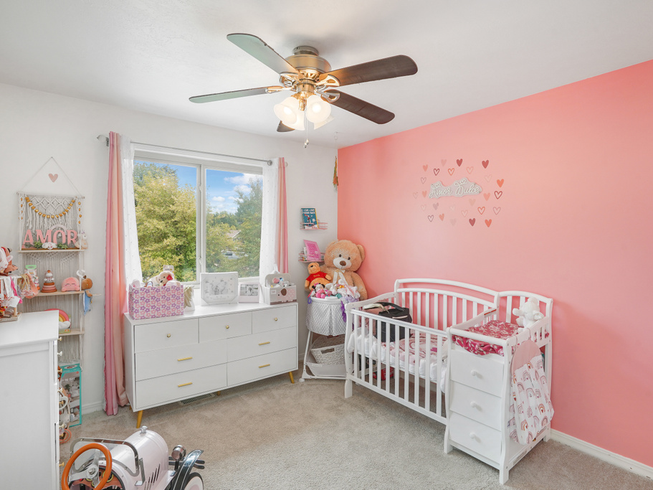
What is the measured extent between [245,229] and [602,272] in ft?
10.1

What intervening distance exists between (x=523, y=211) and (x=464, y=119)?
0.94 metres

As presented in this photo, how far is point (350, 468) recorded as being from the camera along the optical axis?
2165mm

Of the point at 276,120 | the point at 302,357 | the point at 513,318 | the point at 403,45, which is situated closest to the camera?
the point at 403,45

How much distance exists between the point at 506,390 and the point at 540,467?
65 cm

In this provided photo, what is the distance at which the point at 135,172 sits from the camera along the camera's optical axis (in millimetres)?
3082

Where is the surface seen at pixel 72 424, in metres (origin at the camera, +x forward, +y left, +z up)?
(2.55, 1.91, -1.35)

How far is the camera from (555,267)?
2484 mm

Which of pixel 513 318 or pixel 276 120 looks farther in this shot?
pixel 276 120

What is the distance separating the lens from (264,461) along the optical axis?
2211 mm

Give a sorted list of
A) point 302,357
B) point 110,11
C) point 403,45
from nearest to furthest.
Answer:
1. point 110,11
2. point 403,45
3. point 302,357

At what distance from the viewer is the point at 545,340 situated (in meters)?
2.45

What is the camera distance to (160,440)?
5.21ft

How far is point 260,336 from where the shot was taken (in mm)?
3162

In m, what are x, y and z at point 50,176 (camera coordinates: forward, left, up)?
(2.60, 2.11, 0.52)

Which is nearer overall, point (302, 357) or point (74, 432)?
point (74, 432)

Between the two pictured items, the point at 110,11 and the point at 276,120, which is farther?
the point at 276,120

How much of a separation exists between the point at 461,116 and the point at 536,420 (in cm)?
235

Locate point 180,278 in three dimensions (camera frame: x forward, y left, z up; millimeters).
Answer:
(3325, 1424, -328)

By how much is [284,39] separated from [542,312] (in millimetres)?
2506

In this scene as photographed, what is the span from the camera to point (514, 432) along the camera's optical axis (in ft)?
6.81

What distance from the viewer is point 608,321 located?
2262 millimetres

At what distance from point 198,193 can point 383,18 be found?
2414 millimetres
